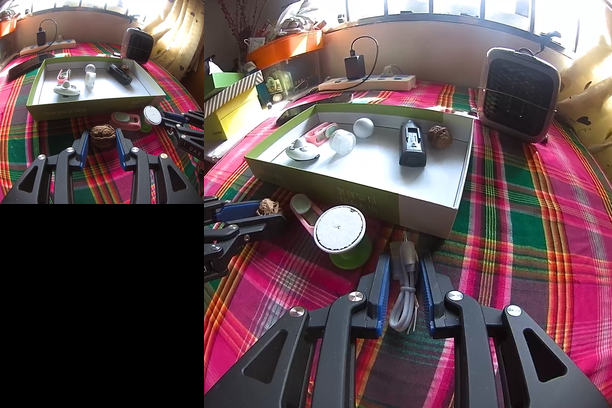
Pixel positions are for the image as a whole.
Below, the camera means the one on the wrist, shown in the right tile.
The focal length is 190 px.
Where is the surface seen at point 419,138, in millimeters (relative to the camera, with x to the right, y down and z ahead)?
(12, -67, 192)

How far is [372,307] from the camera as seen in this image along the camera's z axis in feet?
0.238

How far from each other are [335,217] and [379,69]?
57.8 cm

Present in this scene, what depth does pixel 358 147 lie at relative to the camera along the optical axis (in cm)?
22.0

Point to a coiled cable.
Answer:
(405, 282)

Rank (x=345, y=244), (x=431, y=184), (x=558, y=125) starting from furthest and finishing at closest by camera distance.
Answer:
(x=558, y=125) → (x=431, y=184) → (x=345, y=244)

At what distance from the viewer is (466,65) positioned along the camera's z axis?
415 mm

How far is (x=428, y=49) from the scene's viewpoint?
415 millimetres

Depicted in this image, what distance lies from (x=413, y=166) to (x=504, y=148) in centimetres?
13.4

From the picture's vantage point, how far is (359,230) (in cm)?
10.9

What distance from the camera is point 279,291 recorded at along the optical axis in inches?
4.30

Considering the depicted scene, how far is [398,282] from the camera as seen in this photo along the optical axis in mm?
119

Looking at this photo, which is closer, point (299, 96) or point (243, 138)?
point (243, 138)

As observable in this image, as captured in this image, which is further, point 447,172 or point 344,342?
point 447,172

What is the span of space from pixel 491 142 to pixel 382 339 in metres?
0.253

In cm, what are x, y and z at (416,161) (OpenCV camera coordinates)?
(0.9, -4.2, 18.6)

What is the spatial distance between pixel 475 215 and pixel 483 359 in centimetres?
12.3

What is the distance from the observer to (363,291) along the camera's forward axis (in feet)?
0.270
